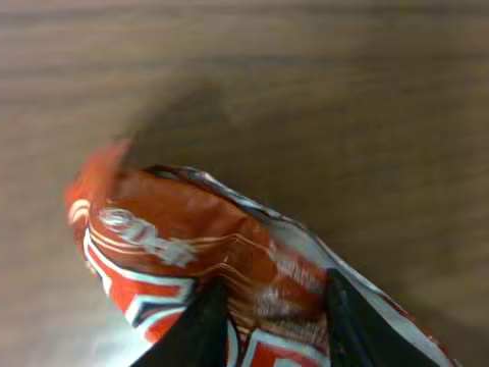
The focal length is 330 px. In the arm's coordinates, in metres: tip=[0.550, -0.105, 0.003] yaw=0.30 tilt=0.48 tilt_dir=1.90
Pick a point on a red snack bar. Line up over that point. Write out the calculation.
Red snack bar: pixel (188, 256)
Going straight down, the gripper lands at: (265, 303)
Gap right in the image ~ -0.018 m
Gap up in the image ~ 0.015 m
Image right, in the arm's axes = (cos(yaw), sin(yaw)) = (cos(0.30), sin(0.30)) = (0.955, 0.296)
Image up, in the arm's axes = (-sin(yaw), cos(yaw)) = (-0.296, 0.955)
Move = gap right * image right + gap up * image up = -0.018 * (0.955, 0.296) + 0.015 * (-0.296, 0.955) = (-0.022, 0.009) m
Target = tip + move = (0.550, -0.105) + (-0.022, 0.009) = (0.528, -0.096) m
Length of the move = sqrt((-0.022)**2 + 0.009**2) = 0.024 m
Lined up before the move (within 0.02 m)? 0.024 >= 0.02, so no
